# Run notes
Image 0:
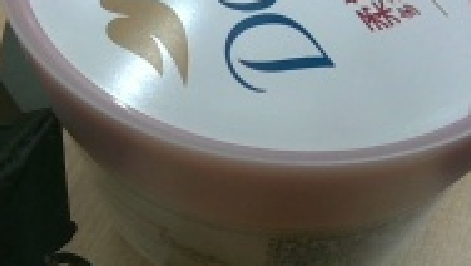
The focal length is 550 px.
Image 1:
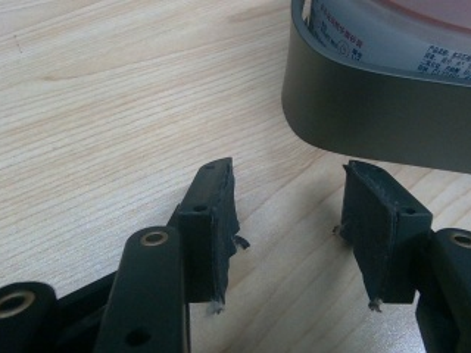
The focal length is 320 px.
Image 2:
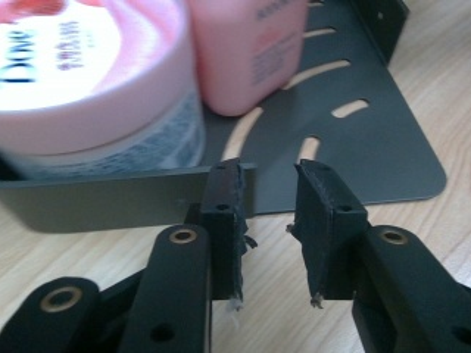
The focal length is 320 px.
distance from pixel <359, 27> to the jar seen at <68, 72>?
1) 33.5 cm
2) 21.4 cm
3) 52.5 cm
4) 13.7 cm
2)
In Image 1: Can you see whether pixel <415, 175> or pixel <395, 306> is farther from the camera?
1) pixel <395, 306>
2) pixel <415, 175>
2)
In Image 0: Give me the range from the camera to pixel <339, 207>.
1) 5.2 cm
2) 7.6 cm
2)
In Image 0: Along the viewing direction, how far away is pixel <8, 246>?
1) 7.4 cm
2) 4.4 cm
1)
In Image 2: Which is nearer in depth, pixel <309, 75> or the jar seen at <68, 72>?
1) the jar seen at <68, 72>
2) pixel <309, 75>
1)
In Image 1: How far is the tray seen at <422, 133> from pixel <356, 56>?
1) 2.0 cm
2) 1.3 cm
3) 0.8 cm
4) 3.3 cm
4)
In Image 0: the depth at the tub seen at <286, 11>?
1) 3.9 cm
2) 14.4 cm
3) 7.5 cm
3)
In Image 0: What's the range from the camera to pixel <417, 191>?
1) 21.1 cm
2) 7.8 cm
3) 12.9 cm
2)
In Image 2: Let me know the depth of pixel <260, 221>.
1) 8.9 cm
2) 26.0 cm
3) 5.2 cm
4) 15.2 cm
4)
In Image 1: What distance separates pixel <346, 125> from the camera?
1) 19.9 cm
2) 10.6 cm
2)
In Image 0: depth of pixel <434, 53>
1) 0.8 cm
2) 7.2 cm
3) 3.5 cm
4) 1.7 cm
2)
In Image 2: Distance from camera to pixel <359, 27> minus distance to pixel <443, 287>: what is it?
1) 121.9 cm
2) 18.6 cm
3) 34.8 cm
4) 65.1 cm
2)
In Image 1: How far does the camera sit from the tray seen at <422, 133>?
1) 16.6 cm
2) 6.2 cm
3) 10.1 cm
3)
